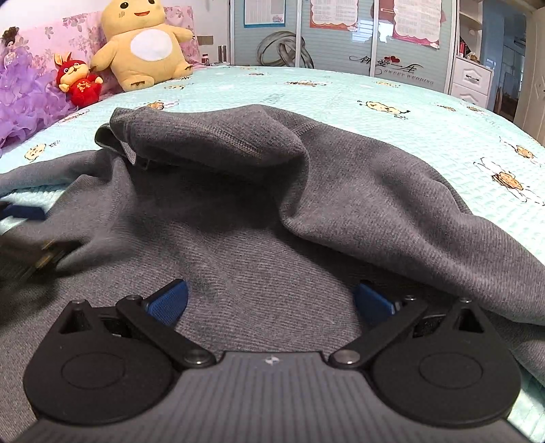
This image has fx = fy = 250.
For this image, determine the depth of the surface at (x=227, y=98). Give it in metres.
0.576 metres.

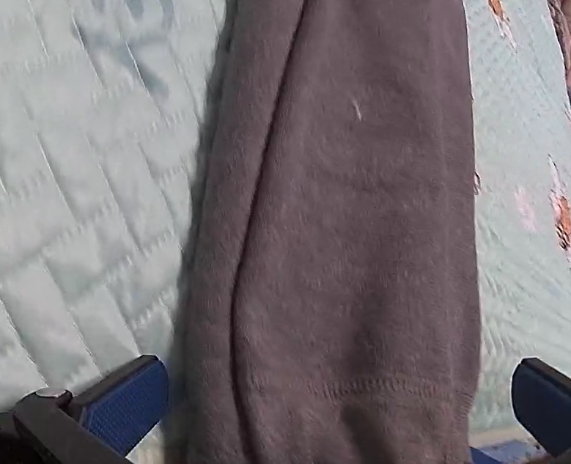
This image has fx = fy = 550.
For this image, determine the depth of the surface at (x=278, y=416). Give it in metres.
0.159 metres.

